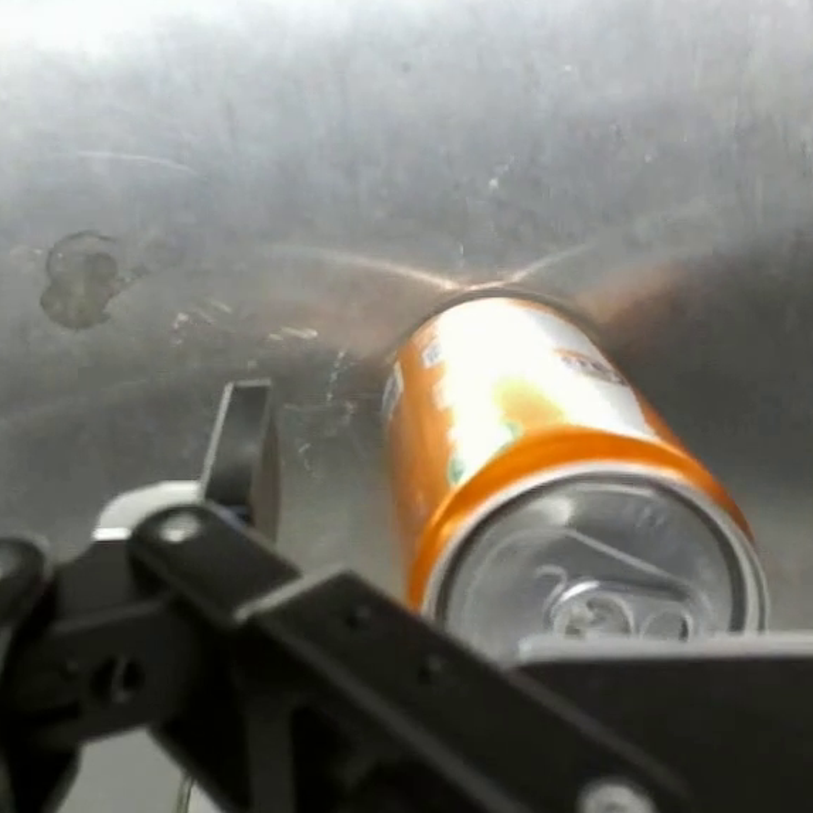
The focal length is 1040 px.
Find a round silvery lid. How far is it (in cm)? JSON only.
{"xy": [605, 557], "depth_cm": 15.8}
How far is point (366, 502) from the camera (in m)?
0.252
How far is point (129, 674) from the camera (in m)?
0.117
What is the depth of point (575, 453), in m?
0.158
